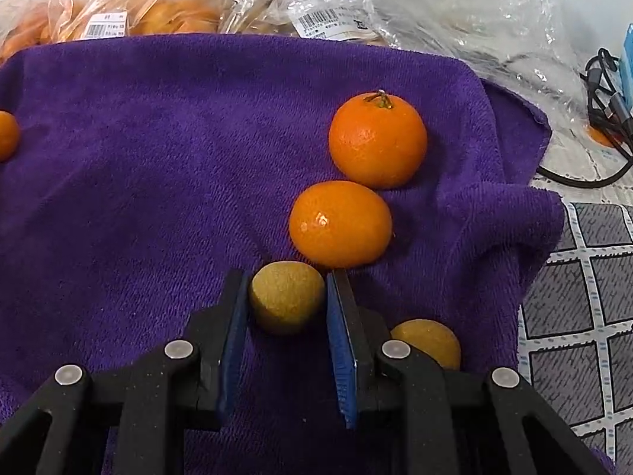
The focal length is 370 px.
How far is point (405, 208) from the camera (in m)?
0.146
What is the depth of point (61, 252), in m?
0.142
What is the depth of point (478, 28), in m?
0.226
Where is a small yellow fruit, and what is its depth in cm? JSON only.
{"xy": [286, 297], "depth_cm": 10.6}
